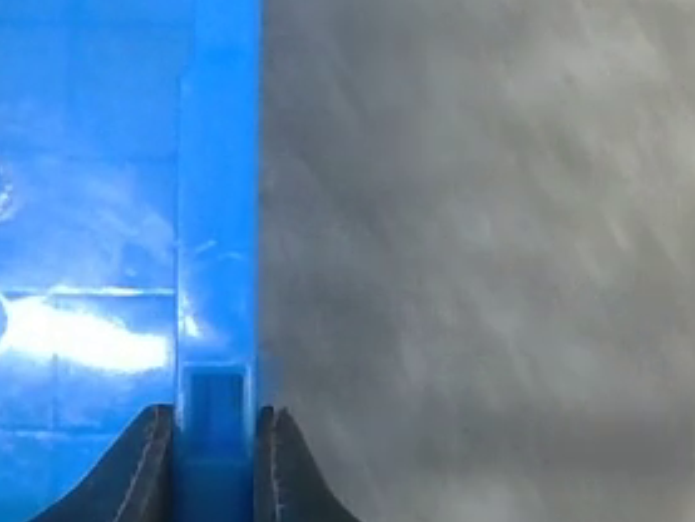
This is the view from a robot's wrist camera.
- Guess how far the spot at pixel column 407, row 244 is from the lens. In inches, please.
- roughly 9.5 inches
- Find the depth of the spot at pixel column 139, row 222. In inches, please.
- roughly 9.3 inches
- Would you say the spot at pixel column 289, row 365 is behind the spot at pixel column 212, row 375, depth-wise, from the camera's view? Yes or no?
- yes
- Calculate the distance from the spot at pixel column 289, row 365 to the spot at pixel column 437, row 26. In inches, please.
- roughly 3.6 inches
- i need the depth for the spot at pixel column 415, row 330
In inches, please.
- roughly 9.5 inches
- how far away is the spot at pixel column 212, row 375 from the spot at pixel column 139, row 222
In inches, please.
- roughly 4.6 inches
- Less than 4.2 inches between the lens and the spot at pixel column 437, row 26? Yes or no?
- no
